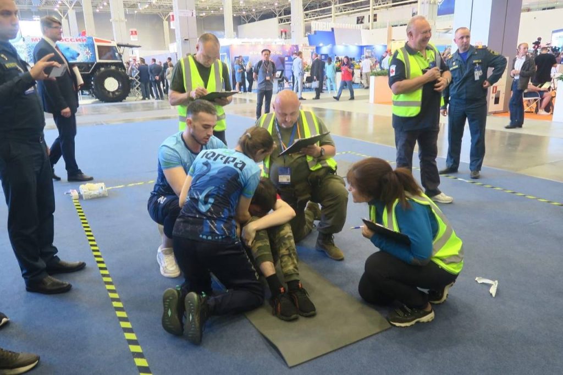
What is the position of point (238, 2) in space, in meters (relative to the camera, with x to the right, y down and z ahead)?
(-3.48, -14.91, 33.81)

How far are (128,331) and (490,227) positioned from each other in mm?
2821

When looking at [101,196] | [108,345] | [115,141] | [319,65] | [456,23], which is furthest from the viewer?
[319,65]

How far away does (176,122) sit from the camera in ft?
32.4

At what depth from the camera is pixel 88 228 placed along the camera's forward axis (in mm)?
3580

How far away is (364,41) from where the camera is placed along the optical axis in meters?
28.1

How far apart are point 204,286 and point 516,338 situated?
5.30 feet

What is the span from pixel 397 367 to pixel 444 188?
9.79ft

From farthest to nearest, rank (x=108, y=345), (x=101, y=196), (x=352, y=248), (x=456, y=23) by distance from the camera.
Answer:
1. (x=456, y=23)
2. (x=101, y=196)
3. (x=352, y=248)
4. (x=108, y=345)

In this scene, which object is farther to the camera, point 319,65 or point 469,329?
point 319,65

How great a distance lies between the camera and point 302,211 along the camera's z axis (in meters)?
3.18

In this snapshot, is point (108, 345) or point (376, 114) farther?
point (376, 114)

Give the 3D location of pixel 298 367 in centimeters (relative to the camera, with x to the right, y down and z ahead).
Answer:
(8, 80, 188)

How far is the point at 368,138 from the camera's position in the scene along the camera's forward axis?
7.28 m

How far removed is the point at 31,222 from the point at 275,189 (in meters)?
1.43

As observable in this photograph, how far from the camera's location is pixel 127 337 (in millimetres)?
2113

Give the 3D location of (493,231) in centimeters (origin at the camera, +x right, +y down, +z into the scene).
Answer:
(169, 35, 333)

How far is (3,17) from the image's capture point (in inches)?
86.9

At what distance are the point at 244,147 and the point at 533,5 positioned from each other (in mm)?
28700

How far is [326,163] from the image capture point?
305cm

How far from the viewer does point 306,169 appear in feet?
9.84

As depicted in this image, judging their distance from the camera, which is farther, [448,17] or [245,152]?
[448,17]

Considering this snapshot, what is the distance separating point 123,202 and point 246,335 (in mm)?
2624
